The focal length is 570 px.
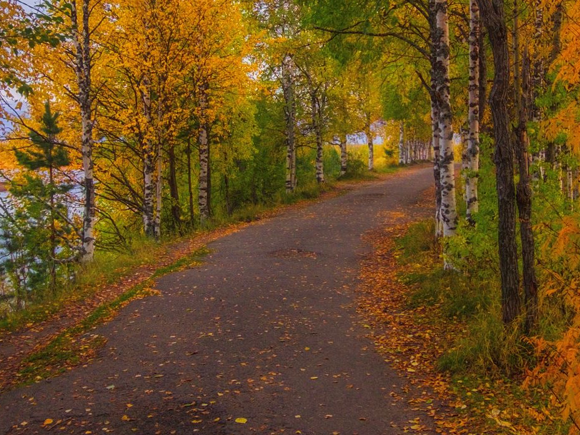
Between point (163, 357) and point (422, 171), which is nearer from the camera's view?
point (163, 357)

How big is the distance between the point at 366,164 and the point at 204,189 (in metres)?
22.5

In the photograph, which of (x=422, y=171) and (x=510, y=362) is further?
(x=422, y=171)

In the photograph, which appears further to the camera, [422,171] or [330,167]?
[422,171]

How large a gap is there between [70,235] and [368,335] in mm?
8895

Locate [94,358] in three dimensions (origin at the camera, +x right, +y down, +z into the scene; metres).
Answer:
(-2.35, 1.69, 7.76)

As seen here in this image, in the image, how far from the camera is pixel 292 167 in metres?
22.5

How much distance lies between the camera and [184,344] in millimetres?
7948

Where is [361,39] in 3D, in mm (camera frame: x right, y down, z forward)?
(1462, -3567, 11015)

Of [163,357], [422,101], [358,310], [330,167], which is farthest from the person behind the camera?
[330,167]

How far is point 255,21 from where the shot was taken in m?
15.1

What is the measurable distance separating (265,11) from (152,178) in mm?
5959

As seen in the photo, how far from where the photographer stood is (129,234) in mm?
18856

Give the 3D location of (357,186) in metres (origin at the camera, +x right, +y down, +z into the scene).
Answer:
(3.52, -1.65, 28.55)

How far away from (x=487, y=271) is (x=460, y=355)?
2.55 meters

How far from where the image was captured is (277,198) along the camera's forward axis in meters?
22.6

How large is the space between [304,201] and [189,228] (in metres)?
5.70

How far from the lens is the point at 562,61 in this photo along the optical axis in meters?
3.21

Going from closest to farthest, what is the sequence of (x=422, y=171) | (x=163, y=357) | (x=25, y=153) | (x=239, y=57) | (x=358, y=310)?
(x=163, y=357) → (x=358, y=310) → (x=25, y=153) → (x=239, y=57) → (x=422, y=171)

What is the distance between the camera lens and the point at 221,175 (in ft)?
72.3

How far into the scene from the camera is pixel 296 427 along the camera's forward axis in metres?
5.58

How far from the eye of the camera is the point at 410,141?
43.9 metres

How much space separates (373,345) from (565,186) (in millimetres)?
8186
